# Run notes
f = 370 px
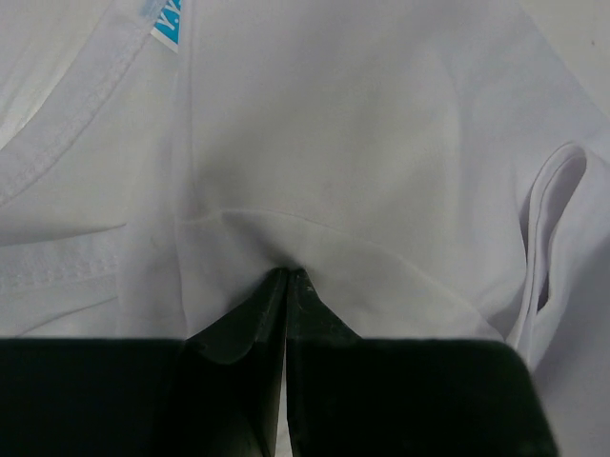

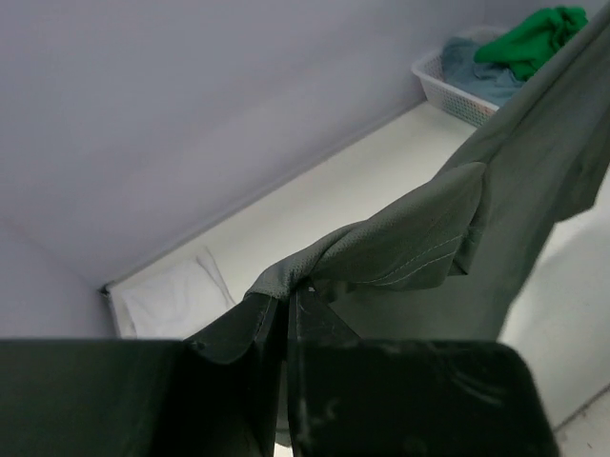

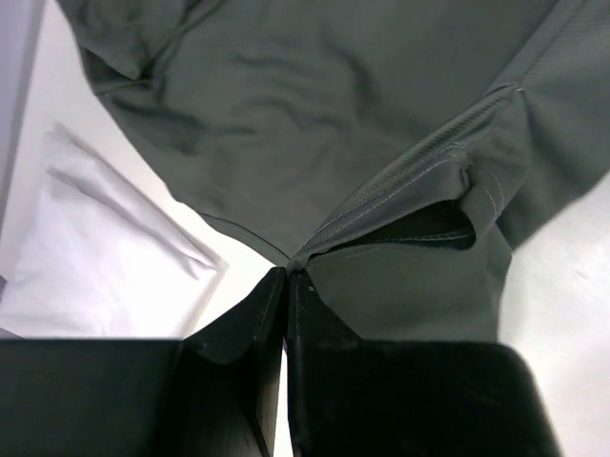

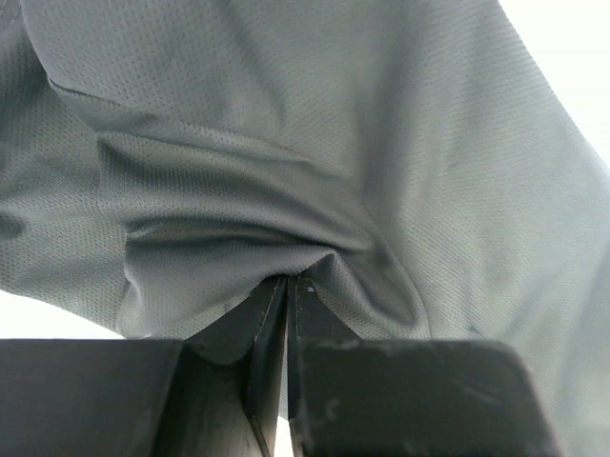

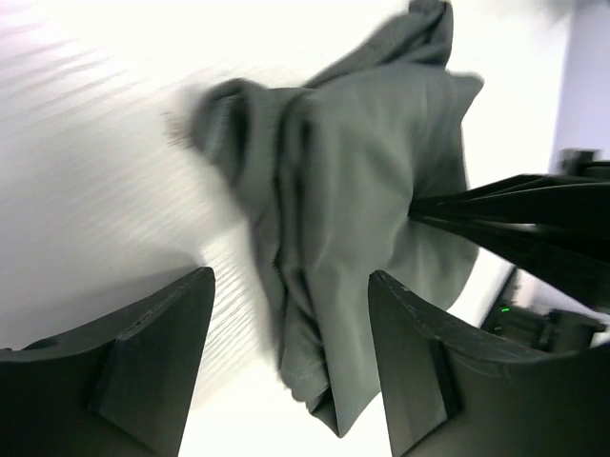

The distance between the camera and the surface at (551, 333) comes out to 53 cm.
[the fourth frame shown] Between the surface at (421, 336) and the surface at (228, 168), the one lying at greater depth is the surface at (421, 336).
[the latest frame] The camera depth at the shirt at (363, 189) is 17 cm.
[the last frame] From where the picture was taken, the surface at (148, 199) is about 12 cm away.
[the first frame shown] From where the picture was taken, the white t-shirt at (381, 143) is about 14 cm away.
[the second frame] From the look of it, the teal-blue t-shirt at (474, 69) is 84 cm from the camera.
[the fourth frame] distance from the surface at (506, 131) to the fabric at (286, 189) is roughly 7 cm
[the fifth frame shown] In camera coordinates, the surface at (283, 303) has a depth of 18 cm.
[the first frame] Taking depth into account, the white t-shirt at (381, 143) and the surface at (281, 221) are 5 cm apart.
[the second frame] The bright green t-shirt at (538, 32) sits 71 cm from the camera.
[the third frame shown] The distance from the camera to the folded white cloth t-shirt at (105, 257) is 33 cm.
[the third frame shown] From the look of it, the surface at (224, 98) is 27 cm from the camera.
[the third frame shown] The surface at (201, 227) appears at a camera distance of 32 cm.
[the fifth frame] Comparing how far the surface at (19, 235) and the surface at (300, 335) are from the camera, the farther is the surface at (300, 335).
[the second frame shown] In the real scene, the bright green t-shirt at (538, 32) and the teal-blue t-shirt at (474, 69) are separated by 15 cm, point to point.
